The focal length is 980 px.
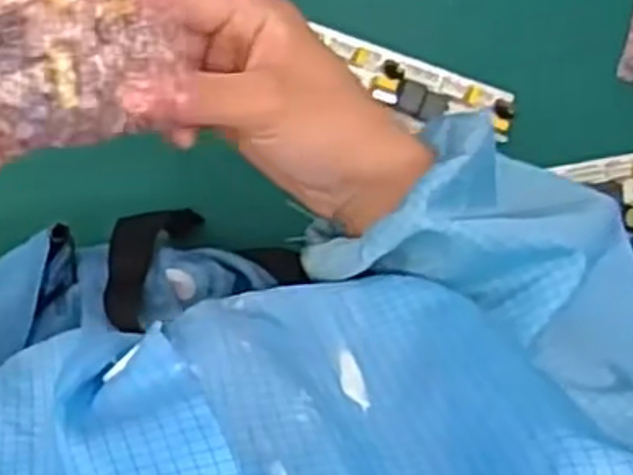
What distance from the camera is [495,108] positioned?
69.4 centimetres

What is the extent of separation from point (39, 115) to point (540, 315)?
0.21 metres

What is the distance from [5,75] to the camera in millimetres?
360

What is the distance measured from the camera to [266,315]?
0.40 meters

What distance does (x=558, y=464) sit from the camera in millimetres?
286

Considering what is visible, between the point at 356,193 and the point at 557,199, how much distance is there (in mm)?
92

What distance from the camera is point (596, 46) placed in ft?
2.36

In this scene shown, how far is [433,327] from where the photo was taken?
0.38 metres

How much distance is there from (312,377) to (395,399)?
30 millimetres

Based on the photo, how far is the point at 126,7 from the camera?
37.2cm

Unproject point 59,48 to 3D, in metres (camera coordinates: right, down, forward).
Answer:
(-0.098, -0.072, 0.365)

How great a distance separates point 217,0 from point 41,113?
92mm

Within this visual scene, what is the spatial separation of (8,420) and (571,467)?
20.0 centimetres

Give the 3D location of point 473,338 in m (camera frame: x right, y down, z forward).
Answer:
(0.056, 0.037, 0.371)

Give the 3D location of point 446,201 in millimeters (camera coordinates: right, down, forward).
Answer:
(50, -14, 397)

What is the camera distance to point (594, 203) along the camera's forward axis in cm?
45.7

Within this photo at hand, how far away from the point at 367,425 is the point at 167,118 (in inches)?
5.59

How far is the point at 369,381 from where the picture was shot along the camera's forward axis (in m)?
0.37
